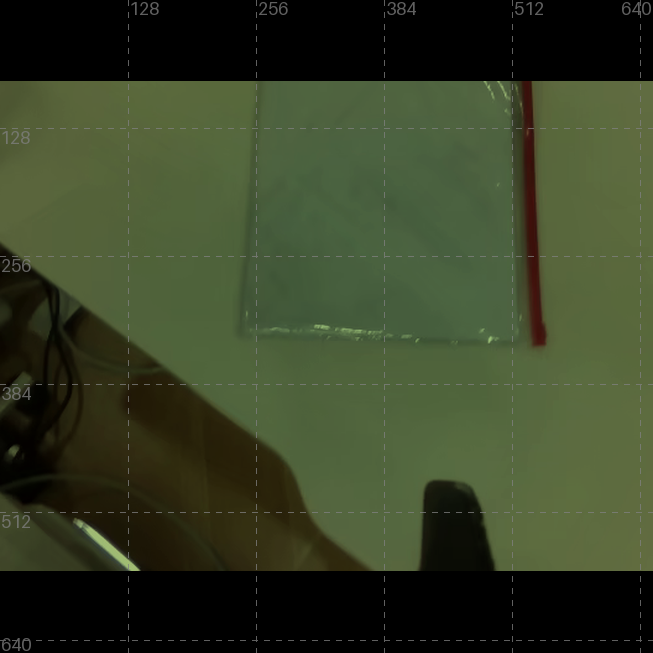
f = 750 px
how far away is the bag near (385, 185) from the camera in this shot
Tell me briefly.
624 mm or so.

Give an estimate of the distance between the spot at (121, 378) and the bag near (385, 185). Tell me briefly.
Around 988 mm.

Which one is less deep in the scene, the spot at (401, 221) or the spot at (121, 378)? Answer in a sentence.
That would be the spot at (401, 221).

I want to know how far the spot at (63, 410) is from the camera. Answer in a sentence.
The depth is 1461 mm.

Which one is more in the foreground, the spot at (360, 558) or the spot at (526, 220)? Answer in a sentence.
It's the spot at (360, 558).

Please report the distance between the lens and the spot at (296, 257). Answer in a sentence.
The camera is 606 mm from the spot at (296, 257).

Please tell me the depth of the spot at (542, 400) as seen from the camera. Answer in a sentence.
I'd estimate 562 mm.

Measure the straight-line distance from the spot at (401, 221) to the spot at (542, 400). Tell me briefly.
~180 mm

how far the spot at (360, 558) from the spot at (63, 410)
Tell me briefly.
About 1072 mm.

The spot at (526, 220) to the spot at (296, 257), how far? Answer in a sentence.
I'd say 188 mm.

